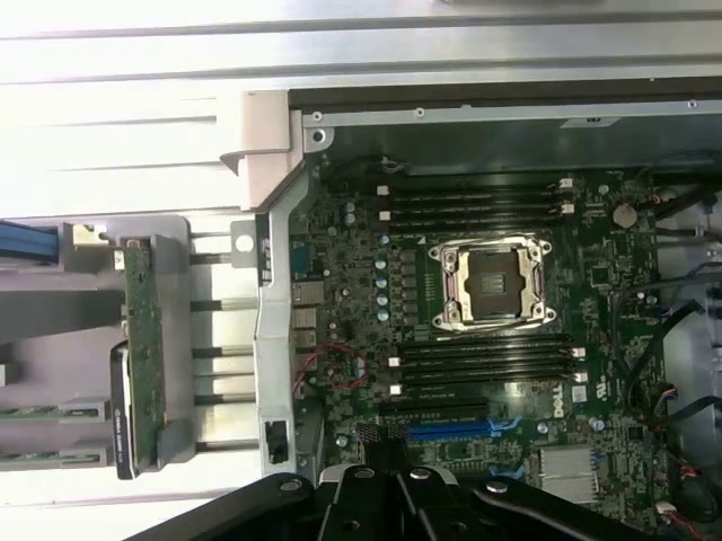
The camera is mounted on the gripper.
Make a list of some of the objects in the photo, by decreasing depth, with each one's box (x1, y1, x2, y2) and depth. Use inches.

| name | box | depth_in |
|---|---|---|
| black cable | [657, 228, 722, 243] | 14.9 |
| metal CPU socket | [429, 236, 556, 332] | 14.2 |
| black RAM slot | [399, 360, 572, 389] | 14.2 |
| black RAM slot | [397, 349, 572, 374] | 14.2 |
| black RAM slot | [378, 396, 490, 417] | 14.1 |
| blue expansion slot | [406, 416, 521, 441] | 14.0 |
| green computer motherboard | [291, 171, 668, 530] | 14.0 |
| black cable | [657, 396, 722, 426] | 13.6 |
| black cable | [625, 300, 704, 408] | 13.6 |
| green circuit board | [122, 238, 166, 475] | 12.5 |

